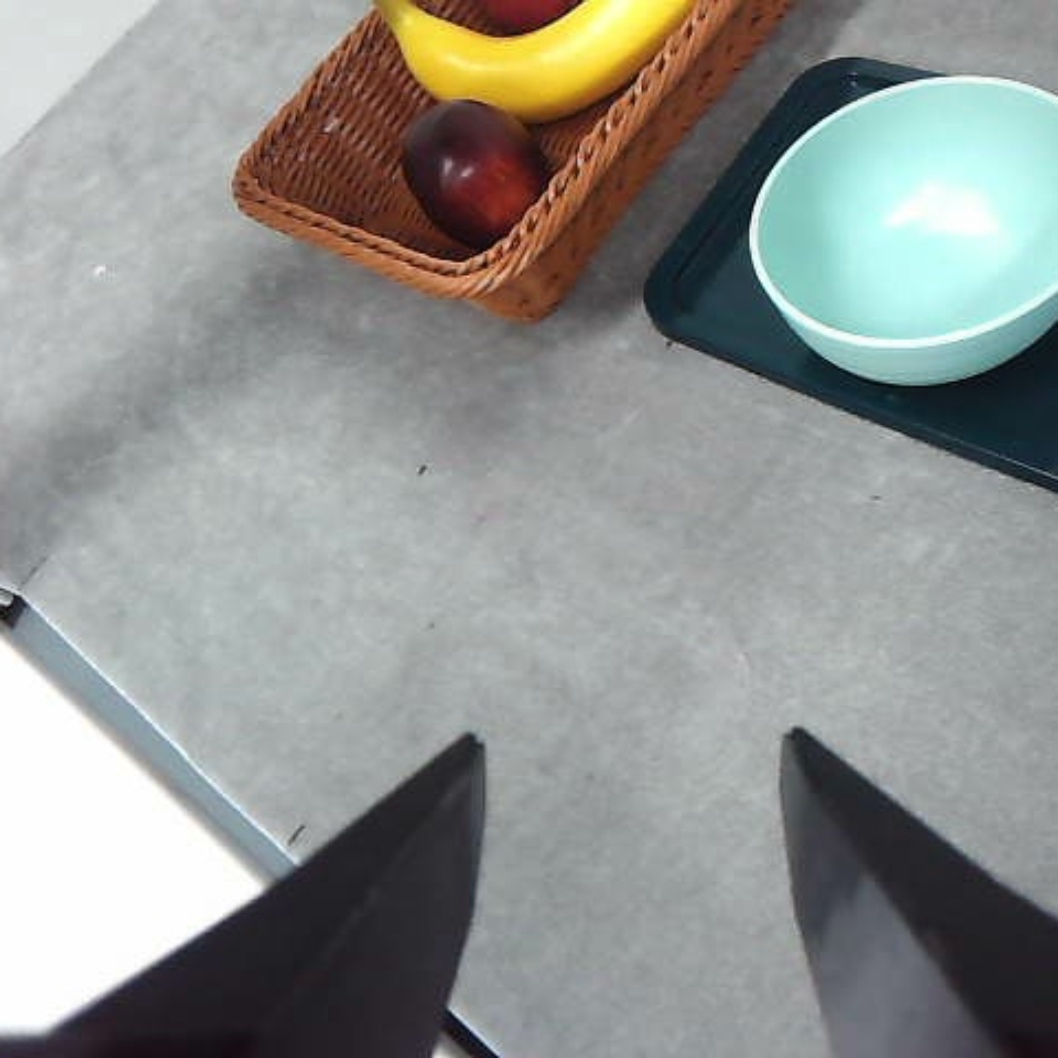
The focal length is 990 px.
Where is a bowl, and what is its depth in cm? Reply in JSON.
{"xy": [935, 221], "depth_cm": 39.5}
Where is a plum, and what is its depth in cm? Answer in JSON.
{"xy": [474, 175], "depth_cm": 43.6}
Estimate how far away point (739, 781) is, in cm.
33.1
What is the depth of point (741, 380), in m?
0.408
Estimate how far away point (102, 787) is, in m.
0.413
